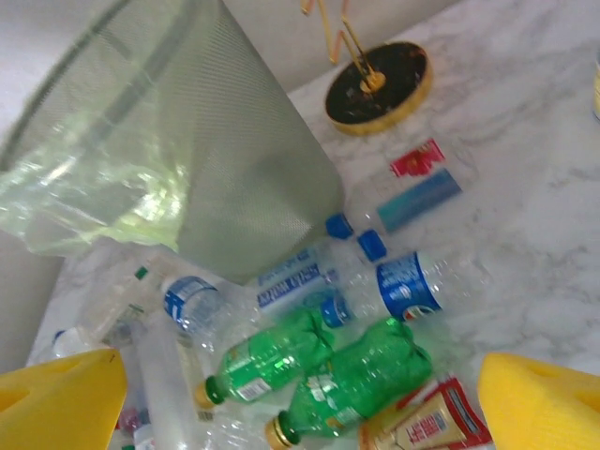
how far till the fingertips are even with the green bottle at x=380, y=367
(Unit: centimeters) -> 15.5 cm
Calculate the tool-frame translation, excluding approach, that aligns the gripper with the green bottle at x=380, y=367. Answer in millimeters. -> 63 mm right, then 155 mm down
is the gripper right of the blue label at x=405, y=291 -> no
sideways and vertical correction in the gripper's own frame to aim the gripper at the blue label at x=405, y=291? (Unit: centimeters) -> 8.7 cm right, then 10.8 cm down
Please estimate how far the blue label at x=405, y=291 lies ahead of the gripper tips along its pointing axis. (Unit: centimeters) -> 19.5 cm
